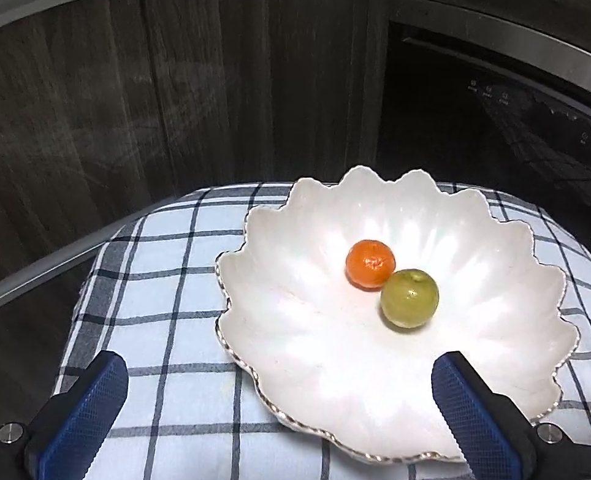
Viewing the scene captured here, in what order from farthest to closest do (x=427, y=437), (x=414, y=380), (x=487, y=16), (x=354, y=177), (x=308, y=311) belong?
(x=487, y=16) > (x=354, y=177) > (x=308, y=311) > (x=414, y=380) > (x=427, y=437)

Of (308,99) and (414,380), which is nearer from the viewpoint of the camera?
(414,380)

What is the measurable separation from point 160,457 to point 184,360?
84 millimetres

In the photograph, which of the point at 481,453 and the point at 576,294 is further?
the point at 576,294

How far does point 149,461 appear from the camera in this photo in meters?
0.218

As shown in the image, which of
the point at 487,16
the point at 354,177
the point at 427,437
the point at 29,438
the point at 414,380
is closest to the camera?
the point at 29,438

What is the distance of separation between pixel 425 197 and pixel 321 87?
0.335 metres

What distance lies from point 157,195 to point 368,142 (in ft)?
1.405

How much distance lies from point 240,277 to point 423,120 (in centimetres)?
47.5

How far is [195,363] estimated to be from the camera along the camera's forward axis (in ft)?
0.928

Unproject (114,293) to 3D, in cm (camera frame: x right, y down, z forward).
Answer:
(-17.3, 5.1, 33.0)

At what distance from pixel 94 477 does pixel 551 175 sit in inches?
25.05

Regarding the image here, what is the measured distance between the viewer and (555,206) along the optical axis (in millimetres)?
473

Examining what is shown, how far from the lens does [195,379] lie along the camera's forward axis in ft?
0.891

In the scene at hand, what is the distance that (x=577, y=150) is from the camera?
403mm

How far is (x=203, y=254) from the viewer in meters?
0.375

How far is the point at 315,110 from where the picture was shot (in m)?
0.624

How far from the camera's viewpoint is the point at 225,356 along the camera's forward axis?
28.9 centimetres

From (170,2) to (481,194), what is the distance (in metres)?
0.411

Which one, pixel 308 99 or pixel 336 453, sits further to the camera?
pixel 308 99

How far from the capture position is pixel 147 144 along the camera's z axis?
1.517ft

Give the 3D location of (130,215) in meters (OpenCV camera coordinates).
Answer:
(-0.234, -0.036, 0.502)

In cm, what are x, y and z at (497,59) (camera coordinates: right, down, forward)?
(29.4, -26.1, 44.2)
